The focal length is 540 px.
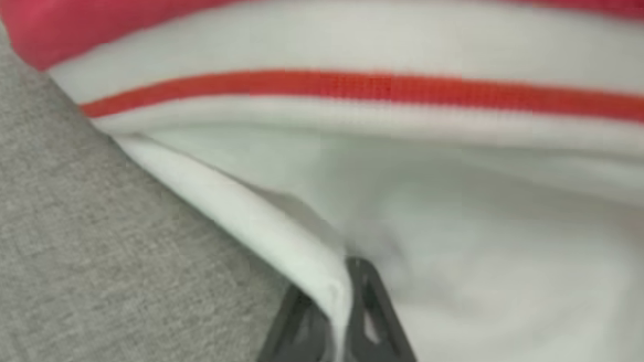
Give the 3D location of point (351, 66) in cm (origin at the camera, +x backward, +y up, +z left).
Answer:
(-7.8, 1.6, -0.4)

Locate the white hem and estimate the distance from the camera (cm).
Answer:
[336,309], 8.6 cm

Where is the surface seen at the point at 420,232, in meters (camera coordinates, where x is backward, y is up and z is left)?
(-0.097, -0.009, -0.018)

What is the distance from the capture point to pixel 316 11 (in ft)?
0.25

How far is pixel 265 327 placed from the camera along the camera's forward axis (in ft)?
0.31

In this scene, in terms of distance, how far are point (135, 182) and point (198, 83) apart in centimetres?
3.2

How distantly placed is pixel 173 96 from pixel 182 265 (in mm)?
31

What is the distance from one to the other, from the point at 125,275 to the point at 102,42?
0.04 m

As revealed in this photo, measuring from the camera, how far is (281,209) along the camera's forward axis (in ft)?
0.33

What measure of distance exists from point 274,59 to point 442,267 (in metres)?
0.05

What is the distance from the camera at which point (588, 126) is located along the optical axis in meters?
0.07

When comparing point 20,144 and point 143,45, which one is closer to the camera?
point 143,45

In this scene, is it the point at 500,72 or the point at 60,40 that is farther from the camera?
the point at 60,40

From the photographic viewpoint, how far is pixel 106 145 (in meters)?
0.12

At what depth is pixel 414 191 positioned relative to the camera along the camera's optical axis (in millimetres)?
95

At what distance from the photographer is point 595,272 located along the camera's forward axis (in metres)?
0.09

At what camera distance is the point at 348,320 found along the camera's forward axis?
0.277ft

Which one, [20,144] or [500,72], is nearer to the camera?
[500,72]
